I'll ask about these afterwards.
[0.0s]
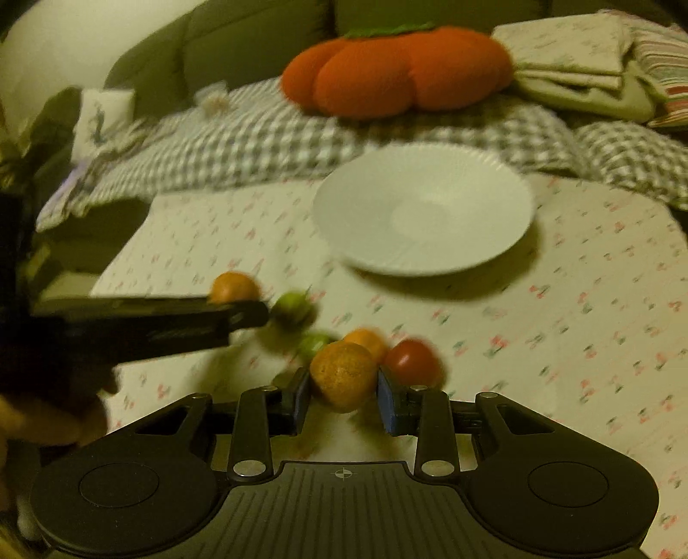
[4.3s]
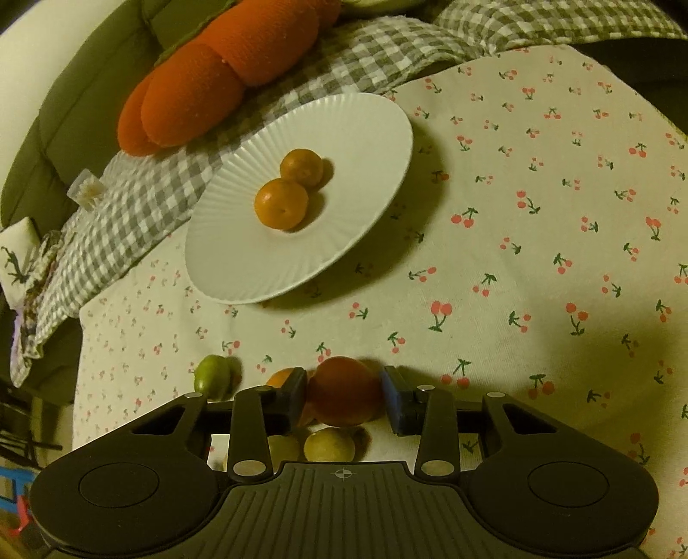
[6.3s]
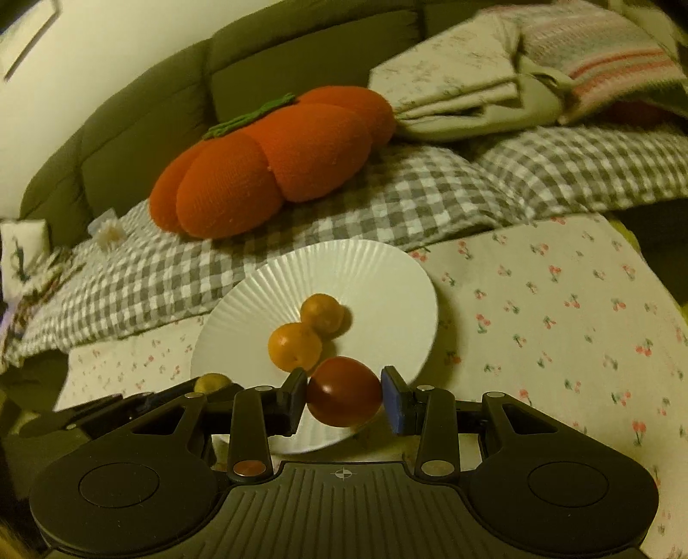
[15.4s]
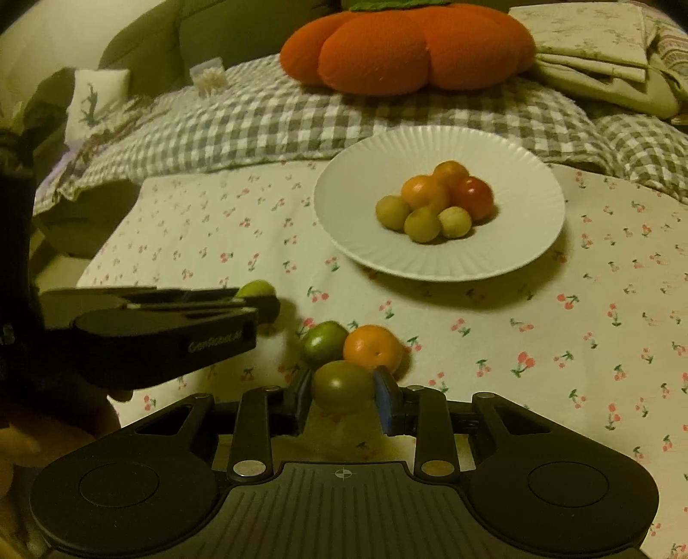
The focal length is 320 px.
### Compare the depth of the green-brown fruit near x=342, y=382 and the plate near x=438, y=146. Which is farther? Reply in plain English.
Comparing the plate near x=438, y=146 and the green-brown fruit near x=342, y=382, the more distant object is the plate.

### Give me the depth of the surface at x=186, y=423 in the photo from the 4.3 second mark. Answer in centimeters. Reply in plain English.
From the look of it, the surface at x=186, y=423 in the photo from the 4.3 second mark is 7.0 centimeters from the camera.

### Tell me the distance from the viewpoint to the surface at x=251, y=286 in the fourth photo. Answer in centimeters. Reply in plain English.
The surface at x=251, y=286 in the fourth photo is at a depth of 21.5 centimeters.

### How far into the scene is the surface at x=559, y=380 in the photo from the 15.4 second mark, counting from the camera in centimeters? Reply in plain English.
The depth of the surface at x=559, y=380 in the photo from the 15.4 second mark is 16.8 centimeters.

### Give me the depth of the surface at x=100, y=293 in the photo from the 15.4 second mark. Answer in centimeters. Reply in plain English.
The depth of the surface at x=100, y=293 in the photo from the 15.4 second mark is 14.6 centimeters.

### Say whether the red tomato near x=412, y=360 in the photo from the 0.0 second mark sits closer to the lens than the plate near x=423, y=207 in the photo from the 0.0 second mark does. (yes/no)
yes

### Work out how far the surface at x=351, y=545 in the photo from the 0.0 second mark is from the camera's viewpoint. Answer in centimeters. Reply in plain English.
The distance between the lens and the surface at x=351, y=545 in the photo from the 0.0 second mark is 3.8 centimeters.

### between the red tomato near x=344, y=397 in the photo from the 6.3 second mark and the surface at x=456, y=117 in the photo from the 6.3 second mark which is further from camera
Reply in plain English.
From the camera's viewpoint, the farther of the red tomato near x=344, y=397 in the photo from the 6.3 second mark and the surface at x=456, y=117 in the photo from the 6.3 second mark is the surface at x=456, y=117 in the photo from the 6.3 second mark.

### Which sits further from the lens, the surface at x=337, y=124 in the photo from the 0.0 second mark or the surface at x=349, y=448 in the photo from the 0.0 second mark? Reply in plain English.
Of the two, the surface at x=349, y=448 in the photo from the 0.0 second mark and the surface at x=337, y=124 in the photo from the 0.0 second mark, the farther is the surface at x=337, y=124 in the photo from the 0.0 second mark.

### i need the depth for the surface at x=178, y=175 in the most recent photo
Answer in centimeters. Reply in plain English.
The distance between the lens and the surface at x=178, y=175 in the most recent photo is 43.3 centimeters.

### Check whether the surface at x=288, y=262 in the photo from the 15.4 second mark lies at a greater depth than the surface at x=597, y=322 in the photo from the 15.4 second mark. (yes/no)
yes

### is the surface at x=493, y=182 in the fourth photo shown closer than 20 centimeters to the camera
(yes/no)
no

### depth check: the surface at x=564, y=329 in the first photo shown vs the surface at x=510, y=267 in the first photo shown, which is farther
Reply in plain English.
Checking the surface at x=564, y=329 in the first photo shown against the surface at x=510, y=267 in the first photo shown, the farther from the camera turns out to be the surface at x=510, y=267 in the first photo shown.

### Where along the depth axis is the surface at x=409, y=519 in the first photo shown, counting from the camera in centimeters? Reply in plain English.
The depth of the surface at x=409, y=519 in the first photo shown is 4.4 centimeters.

